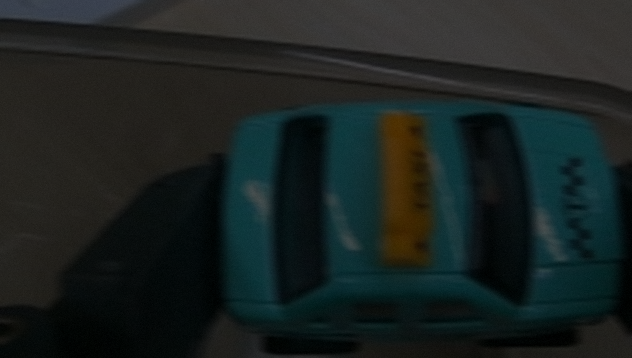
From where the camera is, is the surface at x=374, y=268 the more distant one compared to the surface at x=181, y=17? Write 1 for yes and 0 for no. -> 0
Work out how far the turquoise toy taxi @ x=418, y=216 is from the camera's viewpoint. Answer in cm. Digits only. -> 7.9
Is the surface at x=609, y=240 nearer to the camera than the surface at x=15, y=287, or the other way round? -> surface at x=609, y=240
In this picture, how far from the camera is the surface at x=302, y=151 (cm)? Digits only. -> 9.0
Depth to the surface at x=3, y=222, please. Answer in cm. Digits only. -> 28.9
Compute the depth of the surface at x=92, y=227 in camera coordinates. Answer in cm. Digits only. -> 28.6
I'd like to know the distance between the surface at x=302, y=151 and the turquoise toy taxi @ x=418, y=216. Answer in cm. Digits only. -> 2.1
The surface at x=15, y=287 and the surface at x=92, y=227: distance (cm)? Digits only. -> 4.2
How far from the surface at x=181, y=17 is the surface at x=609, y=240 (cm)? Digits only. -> 27.9
